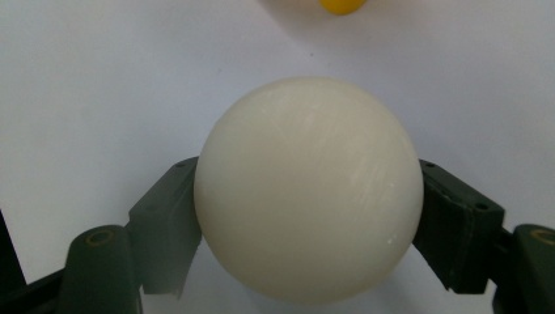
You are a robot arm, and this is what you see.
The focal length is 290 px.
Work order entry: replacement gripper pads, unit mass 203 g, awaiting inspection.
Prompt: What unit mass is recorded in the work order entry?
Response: 203 g

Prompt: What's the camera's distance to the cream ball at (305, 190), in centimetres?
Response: 6.3 cm

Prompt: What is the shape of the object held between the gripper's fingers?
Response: The object is round, like a sphere.

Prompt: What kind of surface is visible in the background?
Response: The background is a plain, pale surface.

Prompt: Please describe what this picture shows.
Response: The picture shows a large off-white ball between two dark gripper fingers above a pale surface, with part of a small yellow object visible at the top edge.

